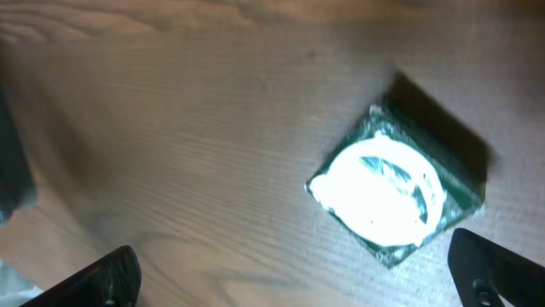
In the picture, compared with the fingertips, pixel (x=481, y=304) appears lower.
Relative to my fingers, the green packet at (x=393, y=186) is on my right.
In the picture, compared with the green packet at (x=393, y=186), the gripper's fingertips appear lower.
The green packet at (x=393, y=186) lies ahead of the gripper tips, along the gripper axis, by 4.8 cm.
